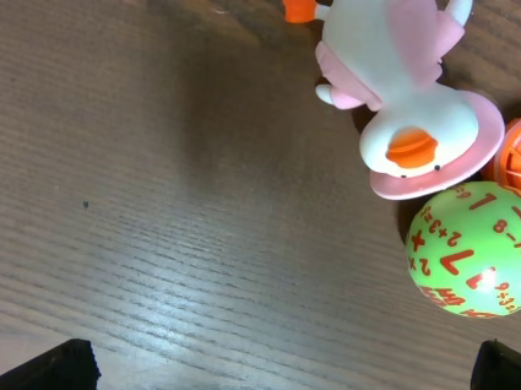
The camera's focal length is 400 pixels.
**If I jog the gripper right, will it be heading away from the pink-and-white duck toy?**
No.

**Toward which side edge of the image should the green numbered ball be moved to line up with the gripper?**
Left.

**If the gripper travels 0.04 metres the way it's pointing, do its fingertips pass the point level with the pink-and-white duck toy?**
No.

